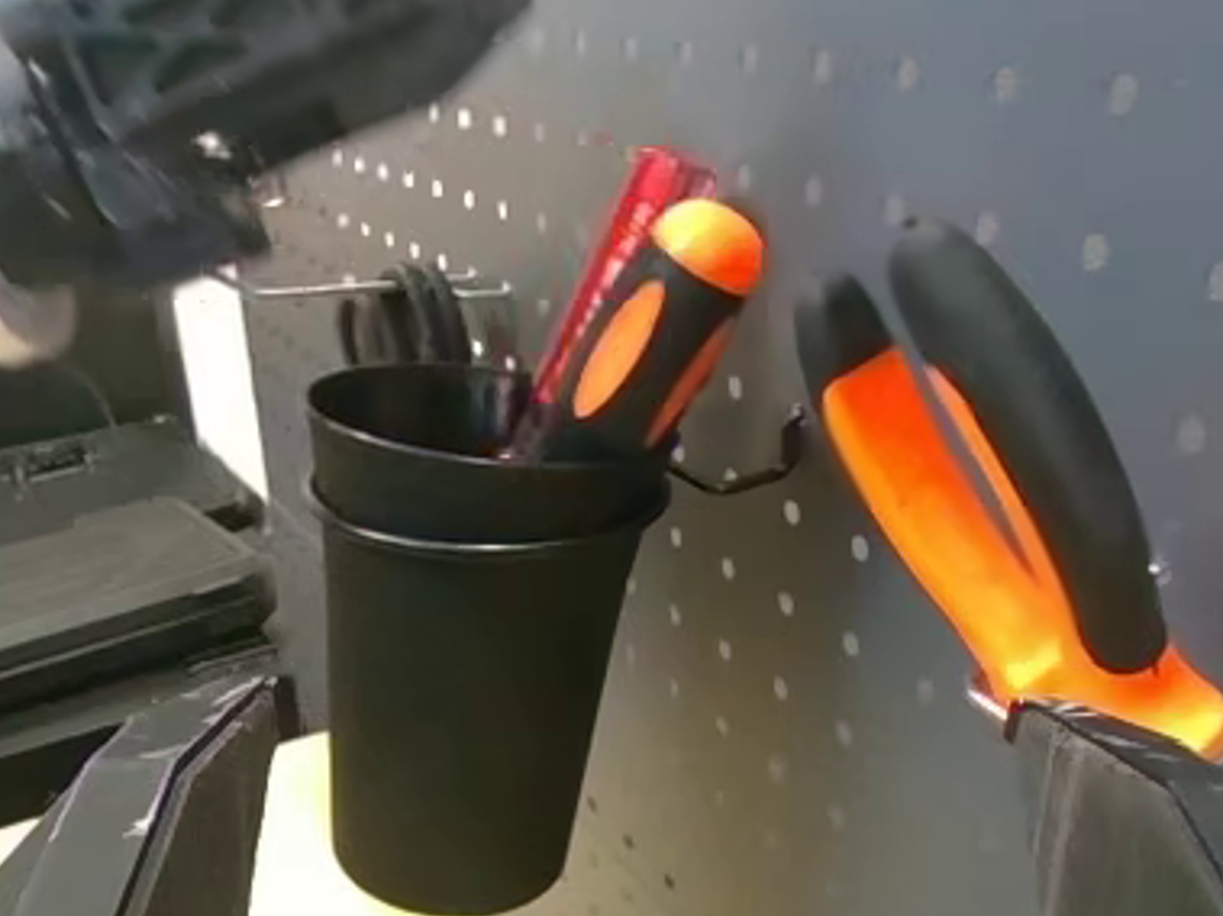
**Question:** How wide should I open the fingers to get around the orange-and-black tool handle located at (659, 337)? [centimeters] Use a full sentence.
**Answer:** The orange-and-black tool handle located at (659, 337) measures 2.4cm across.

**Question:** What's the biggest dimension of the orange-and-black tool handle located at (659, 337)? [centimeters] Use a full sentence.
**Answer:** Judging from the image, the orange-and-black tool handle located at (659, 337) is about 5.3cm long.

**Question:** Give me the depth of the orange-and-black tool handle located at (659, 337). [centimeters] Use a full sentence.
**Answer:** The orange-and-black tool handle located at (659, 337) sits 24.2cm from the camera.

